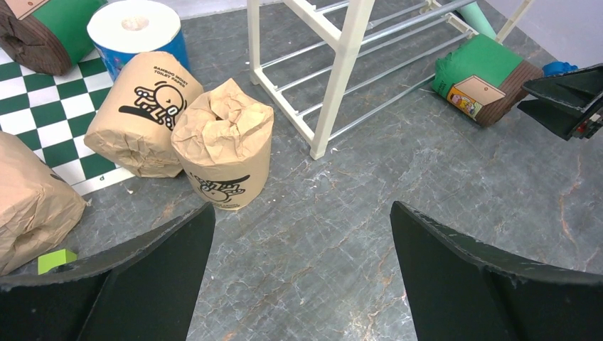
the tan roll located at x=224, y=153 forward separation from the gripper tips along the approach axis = 5.0 in.
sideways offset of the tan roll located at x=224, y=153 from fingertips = Left by 3.1 in.
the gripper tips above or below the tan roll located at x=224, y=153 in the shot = Below.
